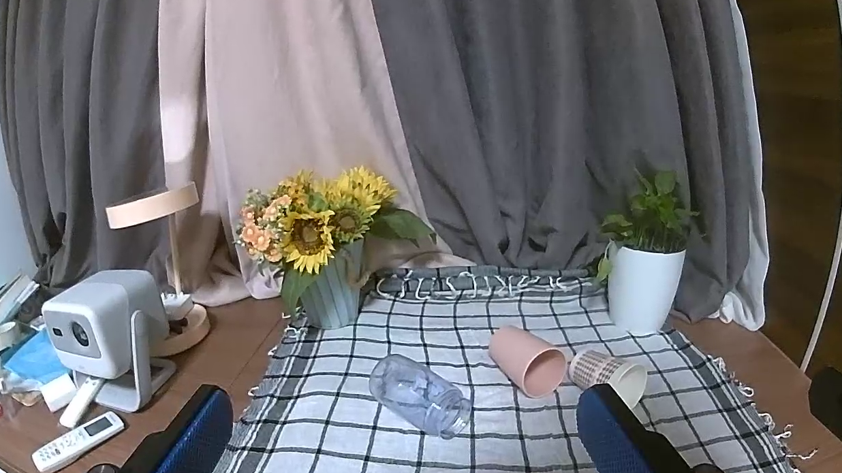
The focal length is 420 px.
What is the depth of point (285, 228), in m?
0.61
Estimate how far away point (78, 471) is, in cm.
38.8
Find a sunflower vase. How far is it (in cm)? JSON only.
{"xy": [332, 299], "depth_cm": 72.9}
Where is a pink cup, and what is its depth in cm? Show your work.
Location: (524, 358)
Edges: (510, 378), (542, 339)
Apparent size = √((542 − 510)² + (378 − 339)²) = 50 px
Physical size ≈ 6.7 cm
Distance from the camera = focal length × physical size ÷ apparent size = 420 × 6.7 ÷ 50 = 56.3 cm
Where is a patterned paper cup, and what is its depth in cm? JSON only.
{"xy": [593, 367], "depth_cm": 50.0}
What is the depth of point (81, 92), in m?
0.69
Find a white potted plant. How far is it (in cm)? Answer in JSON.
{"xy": [642, 263], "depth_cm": 59.6}
